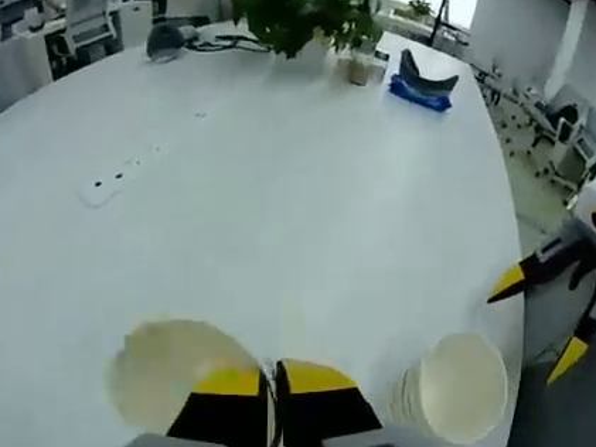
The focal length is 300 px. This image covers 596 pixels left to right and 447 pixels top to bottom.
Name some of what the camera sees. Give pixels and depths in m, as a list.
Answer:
- large round white table [232,194]: 0.378 m

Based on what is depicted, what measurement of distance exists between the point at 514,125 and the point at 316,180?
4.41 metres

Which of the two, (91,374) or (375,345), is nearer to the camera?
(91,374)

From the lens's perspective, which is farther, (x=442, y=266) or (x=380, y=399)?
(x=442, y=266)

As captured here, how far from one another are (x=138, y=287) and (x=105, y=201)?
0.15 meters

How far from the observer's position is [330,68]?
0.78 meters

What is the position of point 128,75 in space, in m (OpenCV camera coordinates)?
(-0.439, -0.396, 0.628)

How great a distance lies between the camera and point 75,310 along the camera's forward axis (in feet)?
0.77

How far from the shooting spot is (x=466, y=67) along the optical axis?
4.519ft

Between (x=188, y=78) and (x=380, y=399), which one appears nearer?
(x=380, y=399)

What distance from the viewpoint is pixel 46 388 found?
0.17 metres

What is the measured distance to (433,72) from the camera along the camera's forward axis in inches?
40.55

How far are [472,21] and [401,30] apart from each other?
2.26 metres

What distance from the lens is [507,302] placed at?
32.8 cm

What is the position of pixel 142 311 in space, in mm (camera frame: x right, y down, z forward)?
(-149, 87, 254)

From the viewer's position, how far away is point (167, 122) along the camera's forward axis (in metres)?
0.48

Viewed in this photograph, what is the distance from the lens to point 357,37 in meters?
0.65

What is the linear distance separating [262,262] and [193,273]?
0.07 meters
